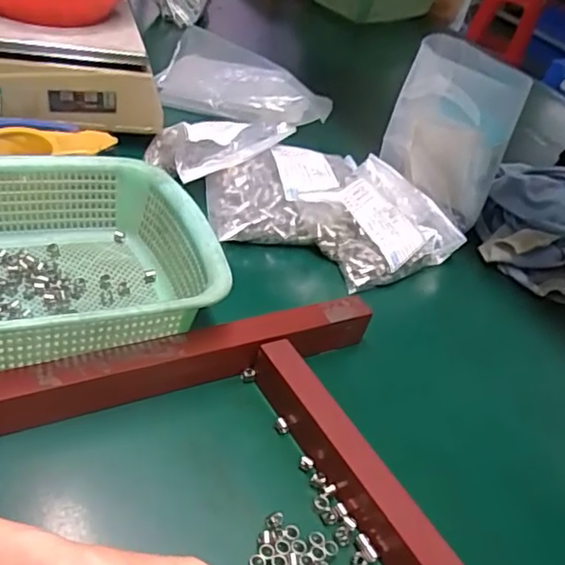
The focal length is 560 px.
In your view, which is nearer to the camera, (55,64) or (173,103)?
(55,64)

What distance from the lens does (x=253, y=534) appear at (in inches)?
13.48

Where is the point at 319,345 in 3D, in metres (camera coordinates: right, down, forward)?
(0.031, 0.059, 0.504)

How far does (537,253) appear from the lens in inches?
26.50

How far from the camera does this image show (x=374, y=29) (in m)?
1.600

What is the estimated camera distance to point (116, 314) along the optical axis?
0.371 meters

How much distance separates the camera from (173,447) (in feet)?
1.270

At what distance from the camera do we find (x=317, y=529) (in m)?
0.359

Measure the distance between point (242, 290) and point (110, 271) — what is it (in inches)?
6.53

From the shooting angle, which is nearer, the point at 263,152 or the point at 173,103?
the point at 263,152

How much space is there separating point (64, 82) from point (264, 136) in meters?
0.235

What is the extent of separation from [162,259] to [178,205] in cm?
5.2

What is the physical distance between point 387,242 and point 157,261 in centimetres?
24.0

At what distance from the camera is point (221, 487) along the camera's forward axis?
370 mm

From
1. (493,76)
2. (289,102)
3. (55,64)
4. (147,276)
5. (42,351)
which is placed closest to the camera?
(42,351)

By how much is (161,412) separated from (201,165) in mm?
341

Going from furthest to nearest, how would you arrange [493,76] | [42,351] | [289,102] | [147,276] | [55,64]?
[289,102] → [55,64] → [493,76] → [147,276] → [42,351]

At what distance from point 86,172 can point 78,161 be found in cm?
1.2

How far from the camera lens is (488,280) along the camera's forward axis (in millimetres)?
689

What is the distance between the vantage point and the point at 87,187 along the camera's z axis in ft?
1.741

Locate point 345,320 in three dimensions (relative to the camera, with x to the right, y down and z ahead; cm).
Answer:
(5.2, 3.6, 50.0)

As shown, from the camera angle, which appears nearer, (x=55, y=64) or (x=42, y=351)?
(x=42, y=351)

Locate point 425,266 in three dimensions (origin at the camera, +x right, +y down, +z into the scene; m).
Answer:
(0.158, -0.012, 0.669)
